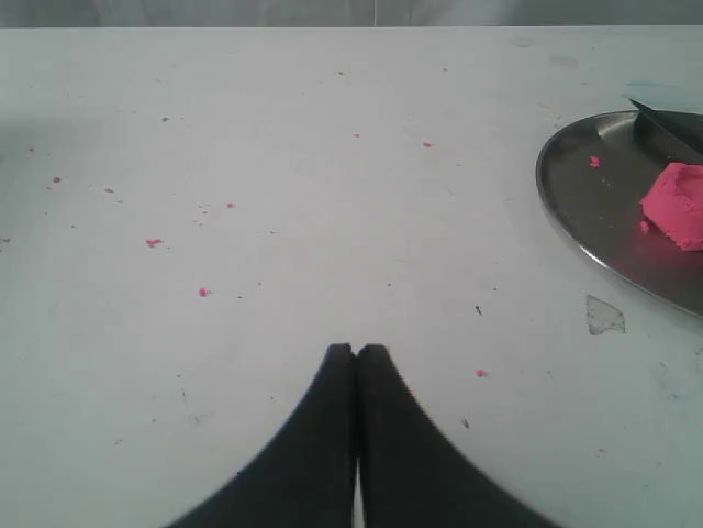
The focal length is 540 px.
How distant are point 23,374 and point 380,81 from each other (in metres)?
0.415

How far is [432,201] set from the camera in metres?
0.408

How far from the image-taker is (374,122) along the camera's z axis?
49.7 cm

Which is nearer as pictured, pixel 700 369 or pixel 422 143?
pixel 700 369

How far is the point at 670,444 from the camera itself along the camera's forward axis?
26.4 cm

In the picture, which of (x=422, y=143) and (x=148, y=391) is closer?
(x=148, y=391)

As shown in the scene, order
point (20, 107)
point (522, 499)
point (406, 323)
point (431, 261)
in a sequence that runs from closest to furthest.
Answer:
1. point (522, 499)
2. point (406, 323)
3. point (431, 261)
4. point (20, 107)

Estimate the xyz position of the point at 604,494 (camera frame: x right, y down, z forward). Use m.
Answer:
(0.114, 0.114, 0.244)

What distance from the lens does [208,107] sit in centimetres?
51.1

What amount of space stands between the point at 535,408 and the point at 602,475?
4.0 cm

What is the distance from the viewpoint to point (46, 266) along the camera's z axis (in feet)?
1.130

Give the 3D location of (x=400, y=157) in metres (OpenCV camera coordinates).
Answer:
(0.042, -0.069, 0.453)

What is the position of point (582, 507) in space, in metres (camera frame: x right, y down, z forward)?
(0.102, 0.117, 0.239)

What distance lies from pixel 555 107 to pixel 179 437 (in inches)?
17.59

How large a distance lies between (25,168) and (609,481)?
0.444 m

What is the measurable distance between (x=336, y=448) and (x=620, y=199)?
0.397 m

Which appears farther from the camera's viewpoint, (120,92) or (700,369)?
(120,92)

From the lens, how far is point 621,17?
28.87 inches

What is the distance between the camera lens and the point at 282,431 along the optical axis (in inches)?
3.21

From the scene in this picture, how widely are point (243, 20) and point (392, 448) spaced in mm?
758

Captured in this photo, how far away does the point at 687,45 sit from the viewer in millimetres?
652

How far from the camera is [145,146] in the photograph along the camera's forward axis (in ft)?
1.493

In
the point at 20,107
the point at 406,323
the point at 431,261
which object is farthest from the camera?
the point at 20,107
